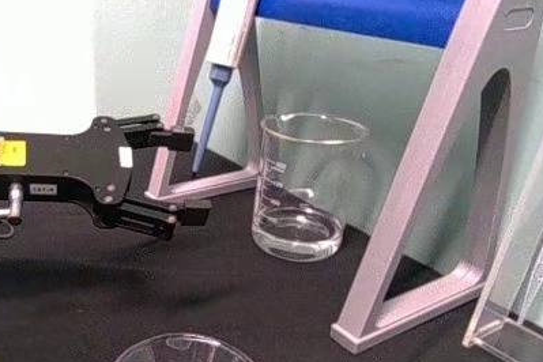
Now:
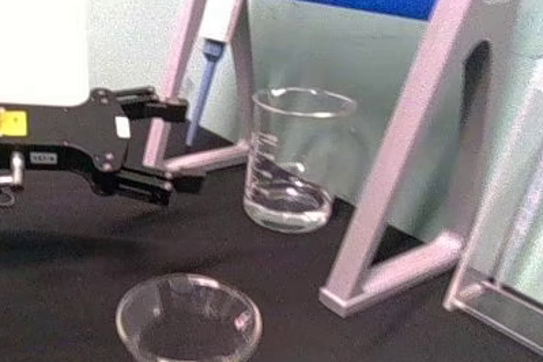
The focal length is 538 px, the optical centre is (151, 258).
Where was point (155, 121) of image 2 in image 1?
[160, 150]
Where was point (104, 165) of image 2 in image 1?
[105, 197]
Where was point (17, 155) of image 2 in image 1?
[15, 187]
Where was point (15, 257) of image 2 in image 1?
[15, 287]
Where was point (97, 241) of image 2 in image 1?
[100, 270]
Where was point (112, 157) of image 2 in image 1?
[114, 188]
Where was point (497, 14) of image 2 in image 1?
[517, 41]
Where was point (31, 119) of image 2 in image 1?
[31, 148]
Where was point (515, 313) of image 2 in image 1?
[538, 352]
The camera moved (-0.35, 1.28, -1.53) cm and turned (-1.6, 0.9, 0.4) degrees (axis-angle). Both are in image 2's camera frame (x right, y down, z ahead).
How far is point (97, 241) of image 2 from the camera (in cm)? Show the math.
In image 1: (100, 270)
Lens distortion: small
With the camera's turn undone = (100, 270) rotated by (1.6, -0.9, -0.4) degrees = (92, 255)
Disparity in y = 255 − 241 = 14 px
Pixels from centre = 255 − 258 = -3 px
Depth = (focal length × move down − pixels from centre × move ahead) ÷ disparity = (538 × 1.28 − (-3) × (-1.53)) ÷ 14 = (688.64 − 4.59) ÷ 14 = 684.05 ÷ 14 = 48.9 cm
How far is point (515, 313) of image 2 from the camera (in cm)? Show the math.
In image 1: (538, 352)
Lens distortion: small
With the camera's turn undone = (538, 352) rotated by (1.6, -0.9, -0.4) degrees = (524, 333)
Disparity in y = 333 − 313 = 20 px
Pixels from centre = 333 − 258 = 75 px
Depth = (focal length × move down − pixels from centre × move ahead) ÷ disparity = (538 × 1.28 − 75 × (-1.53)) ÷ 20 = (688.64 − (-114.75)) ÷ 20 = 803.39 ÷ 20 = 40.2 cm
